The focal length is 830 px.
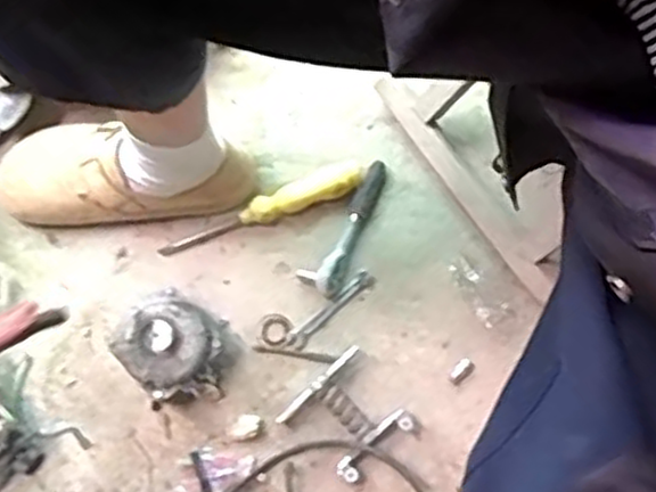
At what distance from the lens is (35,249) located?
827 millimetres

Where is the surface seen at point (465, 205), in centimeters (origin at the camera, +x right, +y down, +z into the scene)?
(13.2, -3.9, 79.6)

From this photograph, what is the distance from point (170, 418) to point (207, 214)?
198 millimetres

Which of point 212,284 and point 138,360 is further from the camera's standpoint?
point 212,284

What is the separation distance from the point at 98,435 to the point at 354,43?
1.481 feet

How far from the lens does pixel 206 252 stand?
81.6 centimetres

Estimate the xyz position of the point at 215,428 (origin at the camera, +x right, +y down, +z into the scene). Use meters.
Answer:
(-0.103, 0.169, 0.771)

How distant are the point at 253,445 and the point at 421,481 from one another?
15.6 centimetres

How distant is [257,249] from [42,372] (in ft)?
0.755

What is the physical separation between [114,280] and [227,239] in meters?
0.114

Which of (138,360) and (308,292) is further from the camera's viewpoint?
(308,292)

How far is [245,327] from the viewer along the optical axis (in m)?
0.796

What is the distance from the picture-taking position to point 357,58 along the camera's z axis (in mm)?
527

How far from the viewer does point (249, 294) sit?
0.804 m

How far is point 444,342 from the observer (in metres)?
0.773

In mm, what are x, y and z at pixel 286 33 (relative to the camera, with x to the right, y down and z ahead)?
(-25, -131, 512)

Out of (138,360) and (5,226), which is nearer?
(138,360)

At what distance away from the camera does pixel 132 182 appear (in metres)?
0.752

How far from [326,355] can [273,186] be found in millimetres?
179

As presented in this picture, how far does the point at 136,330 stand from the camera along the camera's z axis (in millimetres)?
732

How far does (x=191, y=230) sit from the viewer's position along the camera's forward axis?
2.691 ft
